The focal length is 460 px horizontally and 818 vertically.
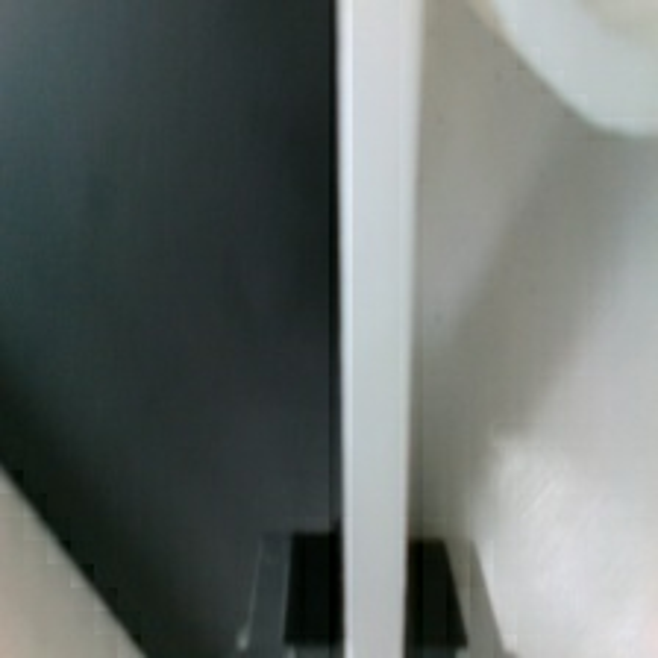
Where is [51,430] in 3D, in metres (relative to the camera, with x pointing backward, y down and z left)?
(-0.113, 0.015, 0.069)

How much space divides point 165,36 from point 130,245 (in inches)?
1.02

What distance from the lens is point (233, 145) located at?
0.293 feet

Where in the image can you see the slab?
(377, 330)

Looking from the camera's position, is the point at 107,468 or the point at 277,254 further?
the point at 107,468

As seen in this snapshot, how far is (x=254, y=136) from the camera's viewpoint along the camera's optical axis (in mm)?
88

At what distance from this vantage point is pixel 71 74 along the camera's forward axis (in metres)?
0.091

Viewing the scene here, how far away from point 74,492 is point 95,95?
0.058 metres

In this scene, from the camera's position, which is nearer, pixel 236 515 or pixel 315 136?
pixel 315 136

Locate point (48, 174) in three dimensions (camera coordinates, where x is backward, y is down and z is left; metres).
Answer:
(-0.097, -0.017, 0.059)

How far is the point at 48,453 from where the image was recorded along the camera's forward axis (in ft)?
0.379

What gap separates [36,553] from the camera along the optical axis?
12.5cm

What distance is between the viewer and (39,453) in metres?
0.116

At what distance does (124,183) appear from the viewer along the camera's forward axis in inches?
3.73

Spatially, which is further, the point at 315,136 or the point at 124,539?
the point at 124,539

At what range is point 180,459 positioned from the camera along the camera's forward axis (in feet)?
0.356

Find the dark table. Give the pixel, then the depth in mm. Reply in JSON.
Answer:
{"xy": [177, 295], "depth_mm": 98}

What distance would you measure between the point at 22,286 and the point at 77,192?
0.021 m

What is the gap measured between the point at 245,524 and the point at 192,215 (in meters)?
0.043
